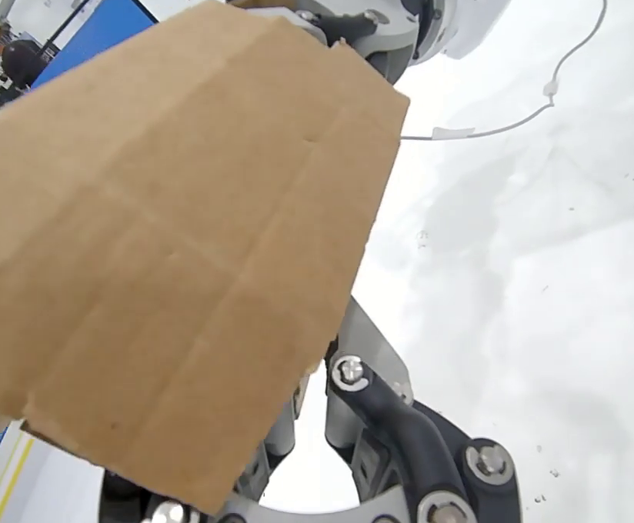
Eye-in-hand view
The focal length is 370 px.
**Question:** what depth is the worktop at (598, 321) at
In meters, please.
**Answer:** 0.282 m.

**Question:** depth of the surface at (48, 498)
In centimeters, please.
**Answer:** 175.9 cm.

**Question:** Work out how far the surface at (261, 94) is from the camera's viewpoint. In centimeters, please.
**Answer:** 10.2 cm.

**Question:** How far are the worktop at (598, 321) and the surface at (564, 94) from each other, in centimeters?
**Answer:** 26.2 cm.

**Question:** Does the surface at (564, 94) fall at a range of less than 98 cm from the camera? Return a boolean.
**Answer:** True

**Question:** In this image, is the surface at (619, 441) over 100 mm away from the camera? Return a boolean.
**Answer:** True

